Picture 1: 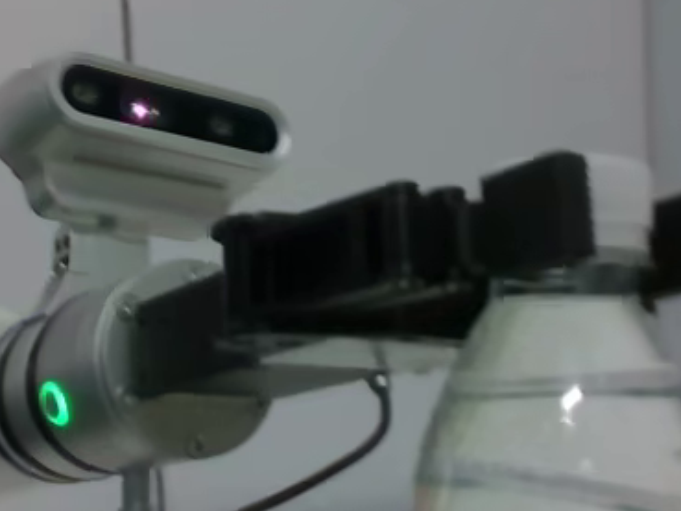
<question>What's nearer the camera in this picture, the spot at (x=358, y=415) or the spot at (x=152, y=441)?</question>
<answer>spot at (x=152, y=441)</answer>
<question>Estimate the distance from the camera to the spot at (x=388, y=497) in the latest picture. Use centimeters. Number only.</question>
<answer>80.7</answer>
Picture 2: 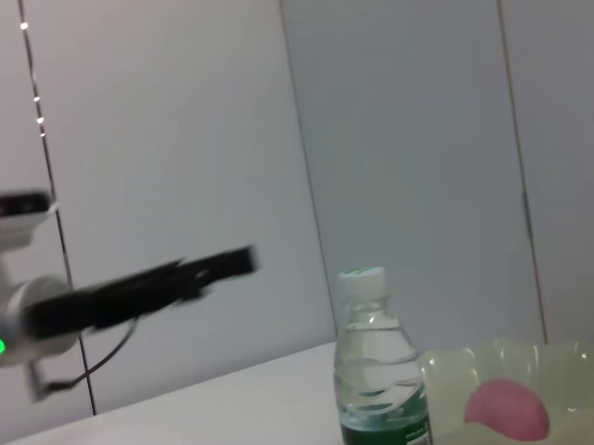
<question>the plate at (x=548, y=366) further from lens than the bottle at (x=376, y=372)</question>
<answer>yes</answer>
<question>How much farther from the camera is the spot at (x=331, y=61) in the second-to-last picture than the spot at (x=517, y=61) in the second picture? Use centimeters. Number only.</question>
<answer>22.4</answer>
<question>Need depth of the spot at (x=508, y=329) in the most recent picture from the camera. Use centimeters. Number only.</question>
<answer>62.0</answer>
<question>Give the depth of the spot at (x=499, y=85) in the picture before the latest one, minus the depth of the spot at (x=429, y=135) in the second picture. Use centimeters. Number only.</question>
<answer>14.1</answer>
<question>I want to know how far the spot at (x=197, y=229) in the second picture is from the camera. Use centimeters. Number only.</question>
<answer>83.3</answer>
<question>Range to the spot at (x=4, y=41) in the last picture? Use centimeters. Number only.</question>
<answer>72.8</answer>
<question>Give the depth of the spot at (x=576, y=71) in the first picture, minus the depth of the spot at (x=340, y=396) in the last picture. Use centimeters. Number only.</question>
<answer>46.5</answer>
